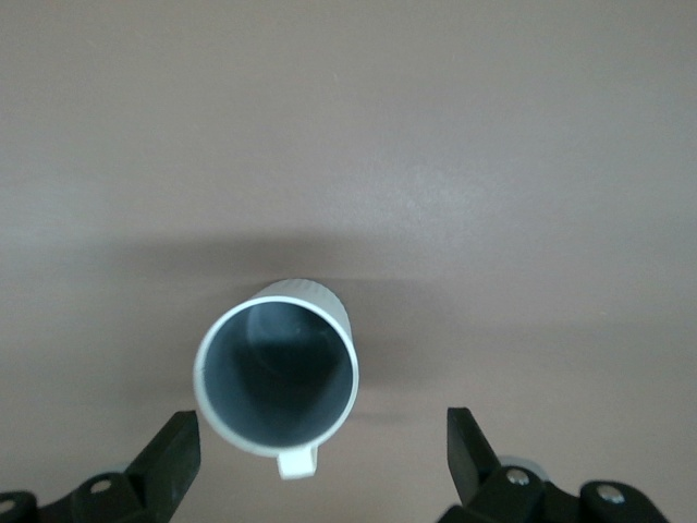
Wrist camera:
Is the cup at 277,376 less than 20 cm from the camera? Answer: No.
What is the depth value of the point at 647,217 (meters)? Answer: ~0.303 m.
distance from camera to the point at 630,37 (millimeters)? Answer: ~291 mm.
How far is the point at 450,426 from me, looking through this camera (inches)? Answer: ~5.5 in.
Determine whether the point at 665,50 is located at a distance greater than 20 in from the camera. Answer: No.
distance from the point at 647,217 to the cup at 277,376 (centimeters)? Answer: ~29.4 cm.
